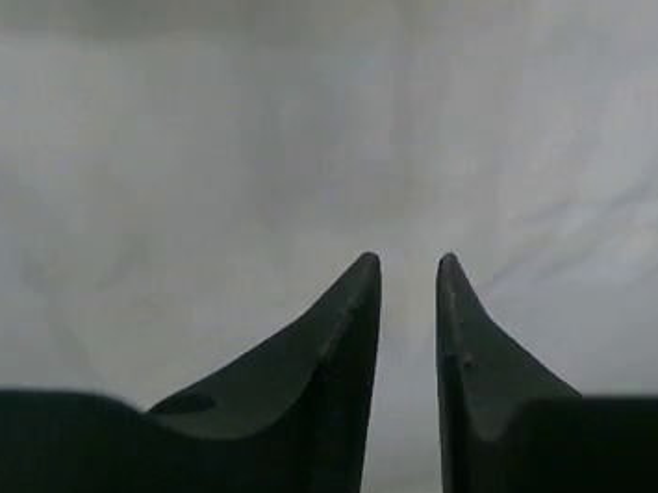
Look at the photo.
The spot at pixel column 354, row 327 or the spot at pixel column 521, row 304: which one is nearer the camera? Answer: The spot at pixel column 354, row 327
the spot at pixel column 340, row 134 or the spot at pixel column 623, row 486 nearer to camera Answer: The spot at pixel column 623, row 486
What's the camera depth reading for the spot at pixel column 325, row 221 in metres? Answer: 0.234 m
